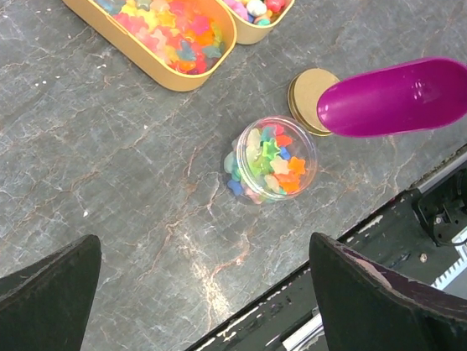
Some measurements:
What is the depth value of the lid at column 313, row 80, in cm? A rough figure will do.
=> 44 cm
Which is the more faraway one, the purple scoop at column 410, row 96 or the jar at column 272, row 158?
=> the jar
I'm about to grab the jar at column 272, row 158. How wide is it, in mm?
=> 93 mm
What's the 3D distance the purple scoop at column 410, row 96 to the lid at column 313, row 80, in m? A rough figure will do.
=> 0.16 m
